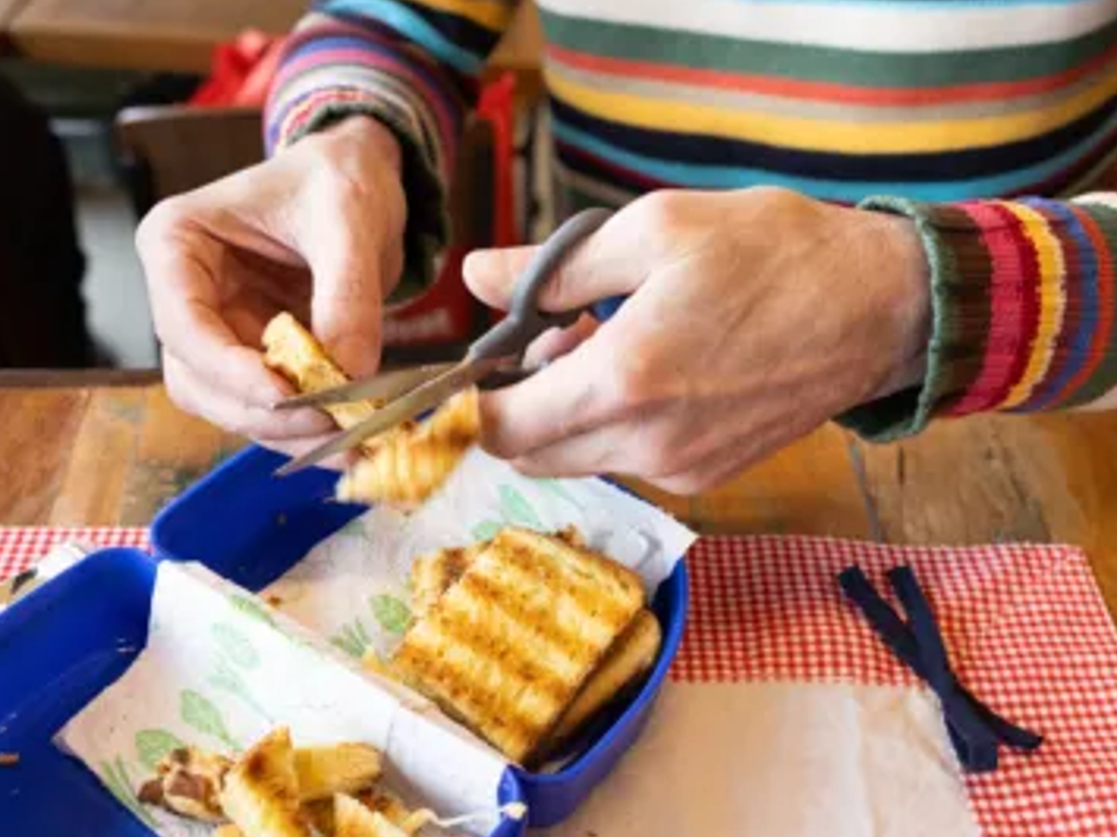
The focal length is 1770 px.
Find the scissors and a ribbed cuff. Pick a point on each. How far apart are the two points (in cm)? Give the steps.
Scissors: at (470, 366), depth ≈ 61.0 cm
Ribbed cuff: at (945, 322), depth ≈ 59.0 cm
Gap in the image plane ≈ 16.0 cm
Depth gap = 61.0 − 59.0 = 2.0 cm
Straight-line distance = √(gap in the image plane² + depth gap²) = √(16.0² + 2.0²) = 16.1 cm
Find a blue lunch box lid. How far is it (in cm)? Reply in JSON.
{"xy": [300, 517], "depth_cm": 69.2}
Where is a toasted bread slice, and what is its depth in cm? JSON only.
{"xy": [520, 637], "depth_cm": 60.3}
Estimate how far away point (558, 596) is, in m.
0.615
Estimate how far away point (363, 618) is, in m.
0.657
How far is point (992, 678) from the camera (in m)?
0.641
